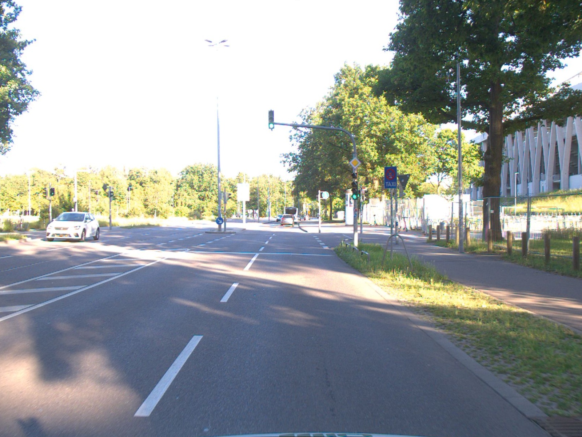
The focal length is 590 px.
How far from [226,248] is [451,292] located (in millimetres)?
15394

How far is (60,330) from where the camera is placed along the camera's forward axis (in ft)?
25.4

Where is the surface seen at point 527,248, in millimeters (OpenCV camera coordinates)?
(7950, 951, 19697)

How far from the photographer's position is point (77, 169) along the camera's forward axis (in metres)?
60.8

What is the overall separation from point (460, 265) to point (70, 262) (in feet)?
37.8

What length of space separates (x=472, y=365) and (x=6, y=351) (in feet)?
16.7

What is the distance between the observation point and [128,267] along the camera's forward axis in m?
16.3

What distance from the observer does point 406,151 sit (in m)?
78.2

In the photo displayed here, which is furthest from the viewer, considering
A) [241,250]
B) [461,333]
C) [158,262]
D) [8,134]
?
[8,134]

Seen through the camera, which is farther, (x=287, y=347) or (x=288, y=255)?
(x=288, y=255)

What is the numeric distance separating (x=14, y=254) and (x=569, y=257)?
58.1ft

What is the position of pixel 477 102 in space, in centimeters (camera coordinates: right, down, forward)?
(833, -493, 2623)

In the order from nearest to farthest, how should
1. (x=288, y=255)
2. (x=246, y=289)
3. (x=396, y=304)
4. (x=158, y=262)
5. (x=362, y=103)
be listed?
(x=396, y=304)
(x=246, y=289)
(x=158, y=262)
(x=288, y=255)
(x=362, y=103)

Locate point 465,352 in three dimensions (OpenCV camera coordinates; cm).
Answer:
(202, 148, 680)

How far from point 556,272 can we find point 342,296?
676 centimetres

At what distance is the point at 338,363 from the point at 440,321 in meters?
3.01

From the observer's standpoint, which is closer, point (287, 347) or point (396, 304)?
point (287, 347)

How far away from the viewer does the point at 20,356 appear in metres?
6.30

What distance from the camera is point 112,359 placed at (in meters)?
6.21

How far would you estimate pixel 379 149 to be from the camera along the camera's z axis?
78052 mm

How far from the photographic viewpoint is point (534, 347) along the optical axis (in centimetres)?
672

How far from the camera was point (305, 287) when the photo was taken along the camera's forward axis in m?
12.7

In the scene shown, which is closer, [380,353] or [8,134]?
[380,353]
